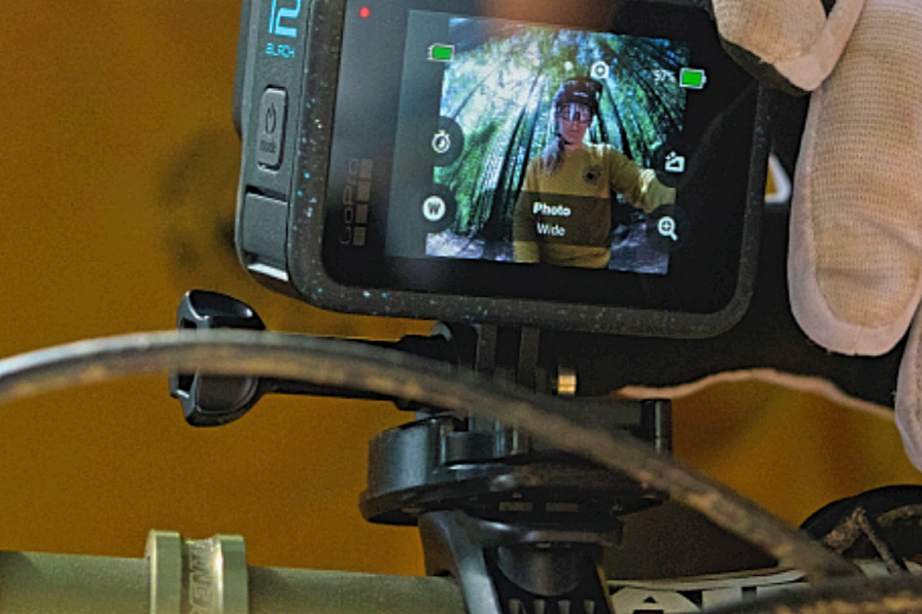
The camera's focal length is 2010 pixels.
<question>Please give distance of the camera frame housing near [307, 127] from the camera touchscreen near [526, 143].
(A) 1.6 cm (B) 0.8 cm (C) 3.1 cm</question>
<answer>C</answer>
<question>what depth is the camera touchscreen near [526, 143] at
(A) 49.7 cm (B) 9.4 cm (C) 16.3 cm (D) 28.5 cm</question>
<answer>D</answer>
